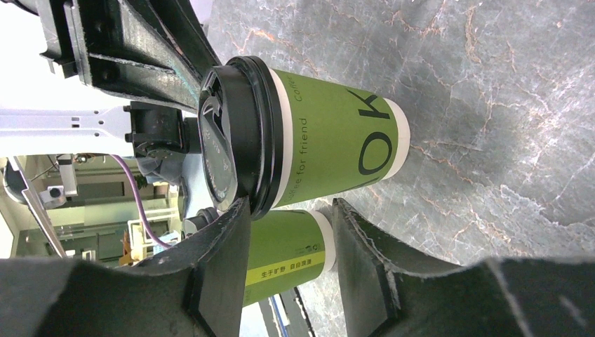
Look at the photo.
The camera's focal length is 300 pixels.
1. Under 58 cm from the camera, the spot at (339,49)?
yep
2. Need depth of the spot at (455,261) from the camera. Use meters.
0.175 m, roughly.
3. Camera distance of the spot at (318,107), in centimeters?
It's roughly 15.6 cm from the lens.
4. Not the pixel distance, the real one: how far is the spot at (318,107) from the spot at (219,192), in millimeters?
I get 68 mm.
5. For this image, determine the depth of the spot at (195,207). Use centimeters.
The depth is 78.4 cm.
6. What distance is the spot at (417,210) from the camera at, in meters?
Depth: 0.196 m.
